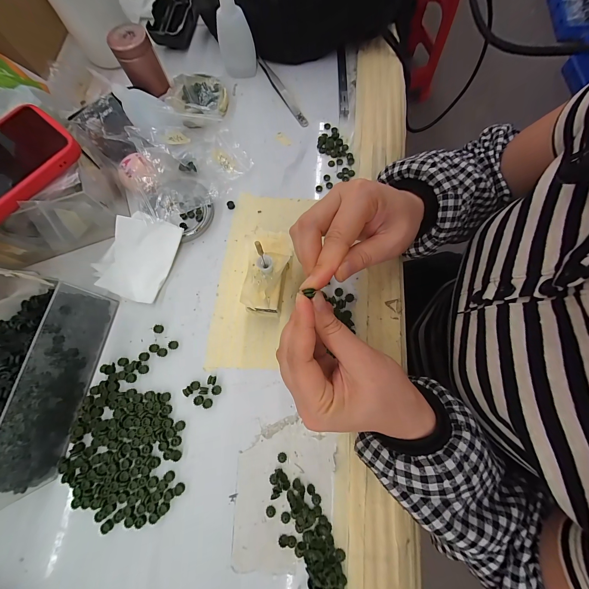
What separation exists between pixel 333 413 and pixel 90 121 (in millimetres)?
388

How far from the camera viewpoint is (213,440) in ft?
0.776

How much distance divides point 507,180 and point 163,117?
0.396 metres

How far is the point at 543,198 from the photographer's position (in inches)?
8.00

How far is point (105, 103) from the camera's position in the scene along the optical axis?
290 mm

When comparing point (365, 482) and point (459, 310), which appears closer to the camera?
point (365, 482)

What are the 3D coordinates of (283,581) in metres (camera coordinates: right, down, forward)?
(-0.009, 0.237, 0.208)

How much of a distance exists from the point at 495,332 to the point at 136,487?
333 millimetres

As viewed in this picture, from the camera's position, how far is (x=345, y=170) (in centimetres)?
30.3

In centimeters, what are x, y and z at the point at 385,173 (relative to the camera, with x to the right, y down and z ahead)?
(9.3, -12.4, 25.7)

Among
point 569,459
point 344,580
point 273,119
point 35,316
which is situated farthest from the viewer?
point 273,119

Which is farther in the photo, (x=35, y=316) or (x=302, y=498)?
(x=35, y=316)

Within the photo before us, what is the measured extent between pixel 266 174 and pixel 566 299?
292mm

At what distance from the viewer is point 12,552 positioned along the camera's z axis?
0.218 meters

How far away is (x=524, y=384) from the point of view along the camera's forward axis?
0.567 feet

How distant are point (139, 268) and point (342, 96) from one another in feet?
1.070

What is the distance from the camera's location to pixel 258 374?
0.249 m

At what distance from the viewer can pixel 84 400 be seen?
0.799ft

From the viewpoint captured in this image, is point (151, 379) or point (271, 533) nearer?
point (271, 533)

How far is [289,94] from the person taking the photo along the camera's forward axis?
1.097ft

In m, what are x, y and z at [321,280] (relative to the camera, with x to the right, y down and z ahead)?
(0.019, -0.010, 0.171)

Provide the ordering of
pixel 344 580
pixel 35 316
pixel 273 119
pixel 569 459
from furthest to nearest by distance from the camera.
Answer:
pixel 273 119
pixel 35 316
pixel 344 580
pixel 569 459

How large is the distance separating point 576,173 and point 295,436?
29.6cm
